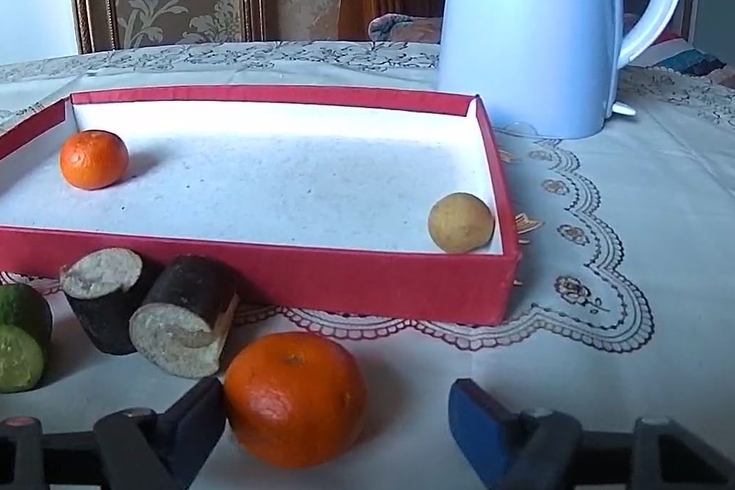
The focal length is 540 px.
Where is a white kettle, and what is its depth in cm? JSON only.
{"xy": [534, 39], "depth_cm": 35.2}
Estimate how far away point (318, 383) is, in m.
0.144
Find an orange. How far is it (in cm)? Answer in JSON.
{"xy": [295, 387], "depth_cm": 14.2}
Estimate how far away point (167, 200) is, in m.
0.292
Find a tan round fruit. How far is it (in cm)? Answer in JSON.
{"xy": [462, 223], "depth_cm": 22.8}
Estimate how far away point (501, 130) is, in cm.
38.7
